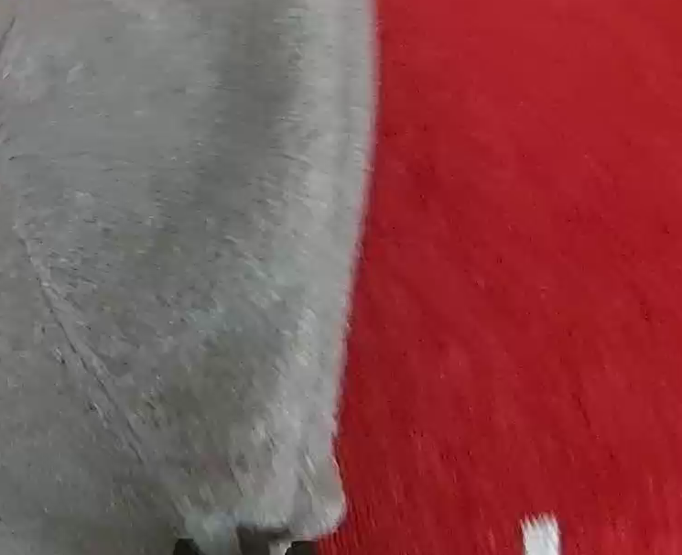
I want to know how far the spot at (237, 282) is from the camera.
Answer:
10.3 cm
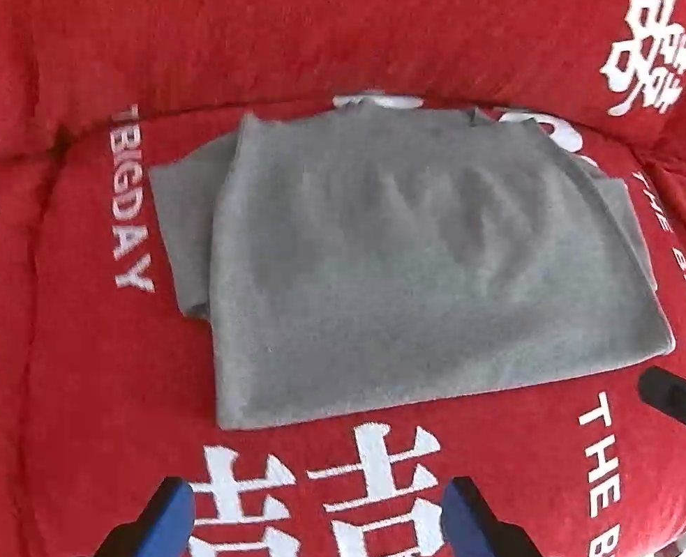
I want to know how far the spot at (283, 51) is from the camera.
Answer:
35.0 cm
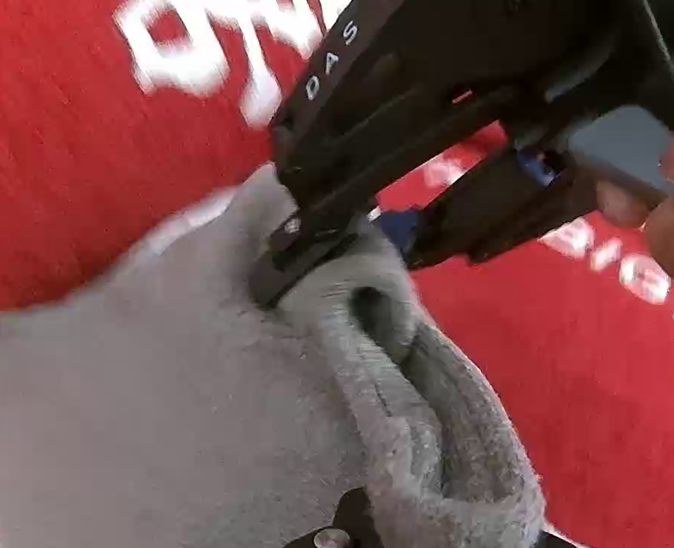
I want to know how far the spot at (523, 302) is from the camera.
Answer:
23.3 cm
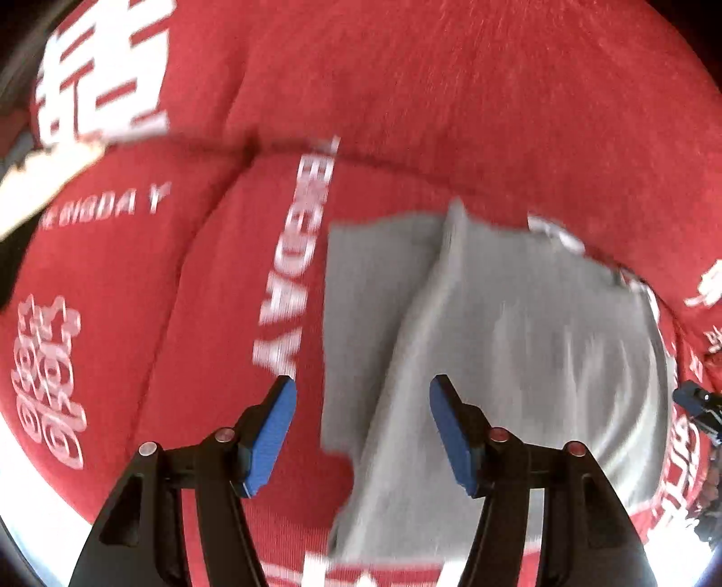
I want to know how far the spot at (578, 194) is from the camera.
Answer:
17.8 cm
